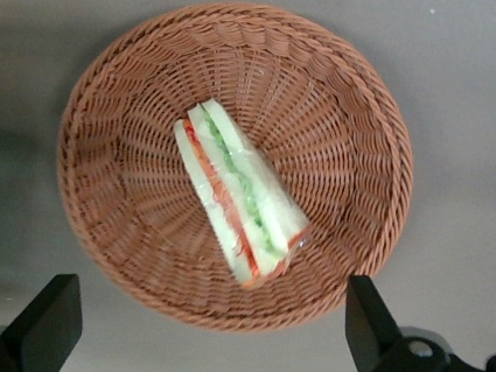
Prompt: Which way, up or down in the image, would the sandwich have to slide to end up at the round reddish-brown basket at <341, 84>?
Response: Up.

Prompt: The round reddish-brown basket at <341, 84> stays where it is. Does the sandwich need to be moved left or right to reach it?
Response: Right.

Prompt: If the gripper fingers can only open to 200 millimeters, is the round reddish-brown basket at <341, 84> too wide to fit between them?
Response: Yes.

